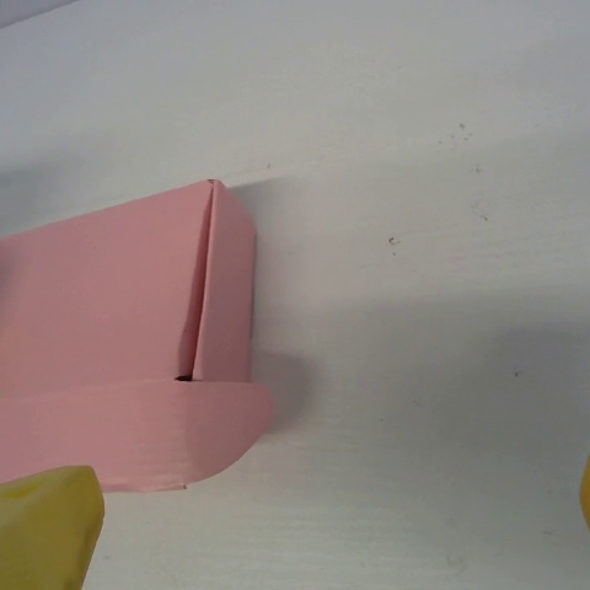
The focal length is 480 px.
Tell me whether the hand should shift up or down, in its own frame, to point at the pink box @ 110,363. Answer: down
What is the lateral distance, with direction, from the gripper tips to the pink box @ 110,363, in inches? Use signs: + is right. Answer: -3.4
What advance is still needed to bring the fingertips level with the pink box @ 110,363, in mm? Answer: 84
